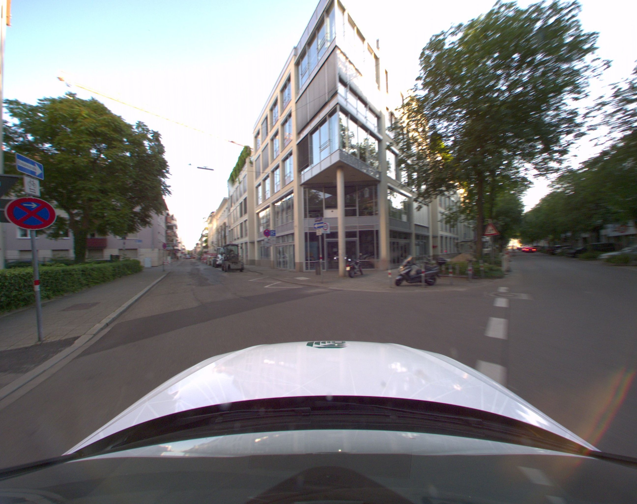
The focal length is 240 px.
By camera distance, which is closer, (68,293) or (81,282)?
(68,293)

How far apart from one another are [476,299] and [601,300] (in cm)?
323

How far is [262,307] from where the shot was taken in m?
6.83

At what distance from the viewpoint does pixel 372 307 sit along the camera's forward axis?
6.60 meters

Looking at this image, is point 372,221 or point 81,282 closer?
point 81,282

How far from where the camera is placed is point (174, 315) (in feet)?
21.3

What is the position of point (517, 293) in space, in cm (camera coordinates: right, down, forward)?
(689, 149, 843)

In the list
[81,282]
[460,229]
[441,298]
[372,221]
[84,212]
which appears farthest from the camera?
[460,229]

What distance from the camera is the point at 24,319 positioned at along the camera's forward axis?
616 cm

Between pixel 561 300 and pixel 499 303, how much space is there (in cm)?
190

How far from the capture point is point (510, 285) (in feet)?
34.6

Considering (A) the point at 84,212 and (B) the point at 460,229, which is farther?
(B) the point at 460,229

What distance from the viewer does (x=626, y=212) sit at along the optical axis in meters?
19.4

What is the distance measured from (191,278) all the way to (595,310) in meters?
19.4

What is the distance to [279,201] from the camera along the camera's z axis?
2239 cm

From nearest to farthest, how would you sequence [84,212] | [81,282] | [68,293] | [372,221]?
[68,293]
[81,282]
[372,221]
[84,212]

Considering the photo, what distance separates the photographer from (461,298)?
25.6ft

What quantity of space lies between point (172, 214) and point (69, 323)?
5570cm

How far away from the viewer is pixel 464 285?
428 inches

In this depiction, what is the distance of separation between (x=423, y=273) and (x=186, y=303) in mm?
9236

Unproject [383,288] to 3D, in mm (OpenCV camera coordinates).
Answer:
(2675, 1625, 10462)

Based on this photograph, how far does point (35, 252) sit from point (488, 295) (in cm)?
4736

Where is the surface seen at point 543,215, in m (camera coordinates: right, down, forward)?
(38.82, -6.08, 41.89)
